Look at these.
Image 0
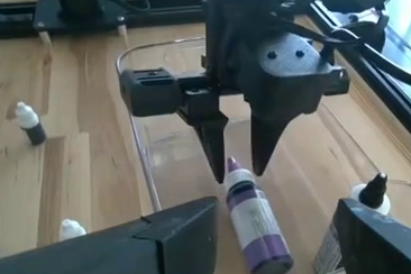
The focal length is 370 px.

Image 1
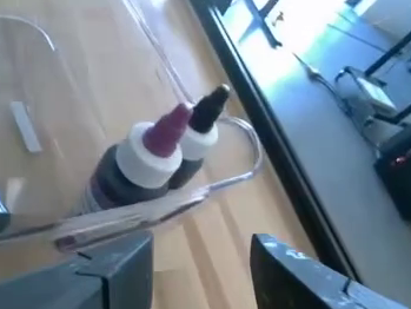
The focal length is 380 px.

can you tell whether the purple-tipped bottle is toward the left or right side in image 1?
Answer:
left
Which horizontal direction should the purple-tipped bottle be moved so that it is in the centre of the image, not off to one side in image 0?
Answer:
left
